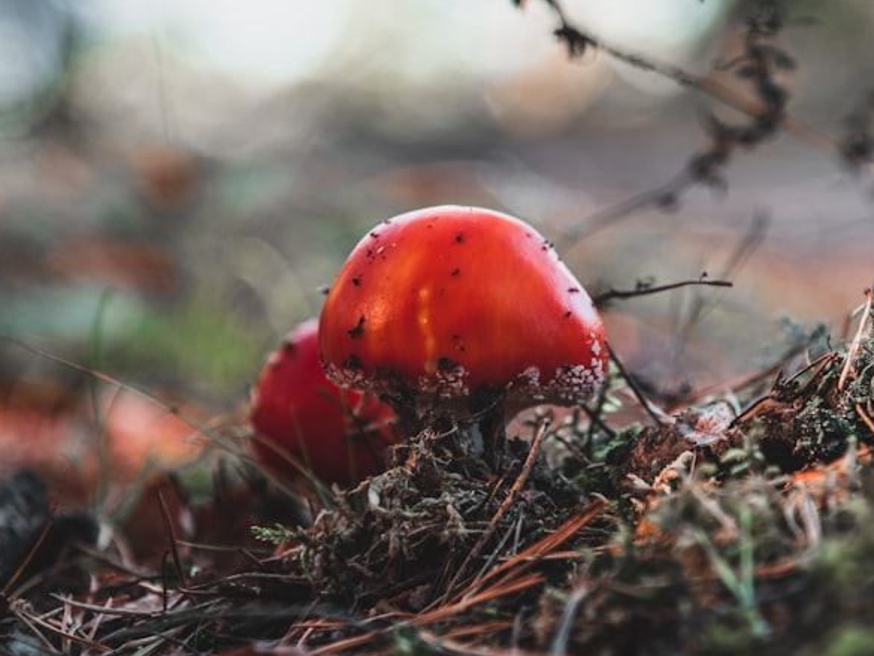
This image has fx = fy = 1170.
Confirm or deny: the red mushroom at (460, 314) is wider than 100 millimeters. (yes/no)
no
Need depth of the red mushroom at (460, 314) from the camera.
0.271 meters
